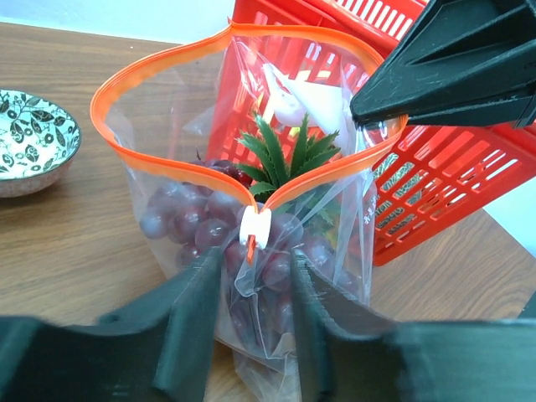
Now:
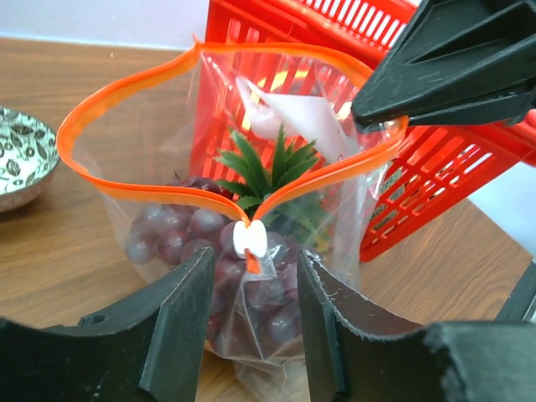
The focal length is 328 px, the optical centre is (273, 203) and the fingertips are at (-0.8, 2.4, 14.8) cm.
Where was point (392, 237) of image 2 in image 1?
[406, 242]
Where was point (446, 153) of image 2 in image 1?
[470, 157]
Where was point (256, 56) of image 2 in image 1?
[285, 40]
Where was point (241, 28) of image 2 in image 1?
[268, 21]
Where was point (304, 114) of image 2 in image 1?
[325, 104]
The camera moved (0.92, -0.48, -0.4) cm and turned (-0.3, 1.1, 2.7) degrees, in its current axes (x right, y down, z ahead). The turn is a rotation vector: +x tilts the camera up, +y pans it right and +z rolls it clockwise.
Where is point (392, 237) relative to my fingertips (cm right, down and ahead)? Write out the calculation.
Match in image 1: (406, 242)
Lens distortion: small
With the camera's turn undone = (406, 242) rotated by (0.3, -1.1, -2.7) degrees = (400, 234)
Shift in x = 400 - 392 = 8 px, too small to triangulate
Estimated depth ≈ 37.2 cm
Right of the camera = (x - centre x) · depth / focal length = (392 - 273) · 37.2 / 328 = 13.5 cm
Down from the camera = (y - centre y) · depth / focal length = (237 - 203) · 37.2 / 328 = 3.9 cm
From the fingertips = (right, down, depth) - fingertips = (13.5, 3.9, 37.2) - (-0.8, 2.4, 14.8) = (14.3, 1.5, 22.4) cm
Between the fingers? no
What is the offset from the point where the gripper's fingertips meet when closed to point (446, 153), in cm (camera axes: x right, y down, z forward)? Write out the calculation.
Match in image 1: (470, 157)
Lens distortion: small
With the camera's turn undone = (470, 157) rotated by (0.3, -1.1, -2.7) degrees = (459, 147)
Shift in x = 459 - 446 = 13 px
Pixels from centre = 459 - 273 = 186 px
Depth = (focal length · move right - pixels from centre · move ahead) / shift = (328 · 0.92 - 186 · (-0.4)) / 13 = (301.76 - (-74.4)) / 13 = 376.16 / 13 = 28.9 cm
Right of the camera ≈ 15.5 cm
Down from the camera ≈ -4.5 cm
From the fingertips = (right, down, depth) - fingertips = (15.5, -4.5, 28.9) - (-0.8, 2.4, 14.8) = (16.3, -6.9, 14.1) cm
Between the fingers? no
